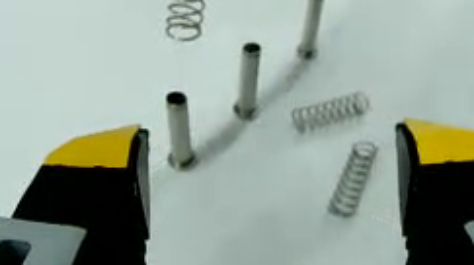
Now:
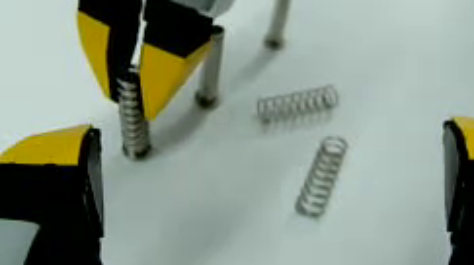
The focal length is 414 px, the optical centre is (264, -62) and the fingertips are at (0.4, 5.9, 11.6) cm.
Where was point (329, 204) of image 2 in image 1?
[360, 205]
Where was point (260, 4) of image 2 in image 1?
[293, 15]
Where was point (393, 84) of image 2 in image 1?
[421, 87]
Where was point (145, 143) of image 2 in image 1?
[189, 153]
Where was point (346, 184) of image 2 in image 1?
[376, 185]
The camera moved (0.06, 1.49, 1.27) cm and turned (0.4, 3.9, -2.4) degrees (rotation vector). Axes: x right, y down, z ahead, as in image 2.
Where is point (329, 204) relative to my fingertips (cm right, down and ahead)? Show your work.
Match in image 1: (360, 205)
Lens distortion: too large to triangulate
Depth by eye ≈ 18.8 cm
Right of the camera ≈ 3.5 cm
Down from the camera ≈ 14.4 cm
From the fingertips = (right, down, depth) - fingertips = (3.5, 14.4, 18.8) - (0.4, 5.9, 11.6) = (3.1, 8.5, 7.2) cm
Would closing now pinch that exact spot? no
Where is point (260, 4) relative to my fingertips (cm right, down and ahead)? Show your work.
Match in image 1: (293, 15)
Lens distortion: small
Corrected for the turn = (293, 15) rotated by (-0.4, -3.9, 2.4) degrees = (261, 18)
Shift in y = 18 - 4 = 14 px
Pixels from centre = 18 - (-62) = 80 px
Depth = (focal length * move down - pixels from centre * move ahead) / shift = (414 * 1.49 - 80 * 1.27) / 14 = (616.86 - 101.6) / 14 = 515.26 / 14 = 36.8 cm
Right of the camera = (x - centre x) * depth / focal length = (260 - 264) * 36.8 / 414 = -0.4 cm
Down from the camera = (y - centre y) * depth / focal length = (4 - (-62)) * 36.8 / 414 = 5.9 cm
From the fingertips = (right, down, depth) - fingertips = (-0.4, 5.9, 36.8) - (0.4, 5.9, 11.6) = (-0.8, 0.0, 25.2) cm
Would closing now pinch that exact spot? no
